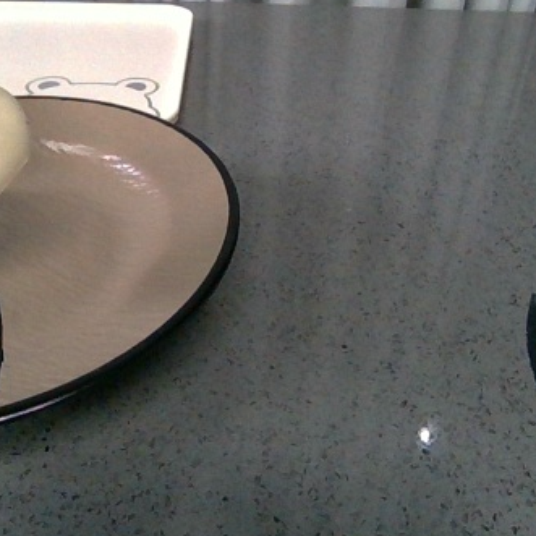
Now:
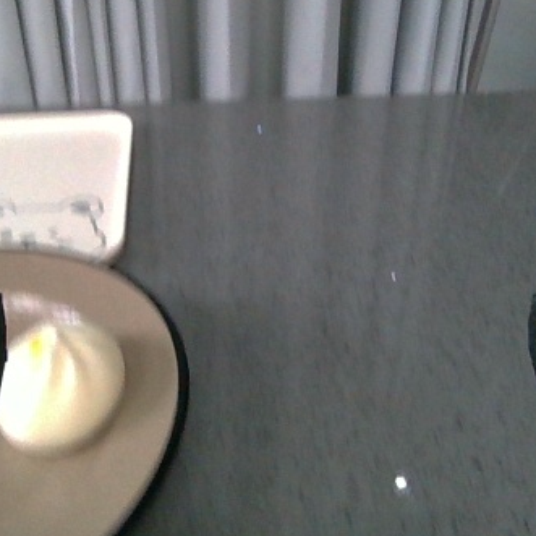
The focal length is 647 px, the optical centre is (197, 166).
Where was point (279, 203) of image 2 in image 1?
[339, 97]
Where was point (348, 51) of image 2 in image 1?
out of view
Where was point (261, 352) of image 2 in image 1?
[311, 222]
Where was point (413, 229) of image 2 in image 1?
[479, 129]
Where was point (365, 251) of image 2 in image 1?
[426, 145]
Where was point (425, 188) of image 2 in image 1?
[494, 95]
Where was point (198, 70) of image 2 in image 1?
out of view
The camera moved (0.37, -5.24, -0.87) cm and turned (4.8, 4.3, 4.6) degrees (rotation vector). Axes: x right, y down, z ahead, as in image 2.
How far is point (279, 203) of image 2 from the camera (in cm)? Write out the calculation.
In image 1: (339, 97)
Lens distortion: small
Without the rotation = (339, 97) rotated by (-4.8, -4.3, -4.6) degrees = (284, 143)
Parallax in y = 143 - 203 = -60 px
Pixels from centre = 143 - 166 = -23 px
Depth = (focal length * move down - pixels from centre * move ahead) / parallax = (647 * (-5.24) - (-23) * (-0.87)) / (-60) = (-3390.28 - 20.01) / (-60) = -3410.29 / (-60) = 56.8 cm
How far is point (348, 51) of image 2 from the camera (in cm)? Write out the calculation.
In image 1: out of view, so can't triangulate
Depth ~ 73.2 cm
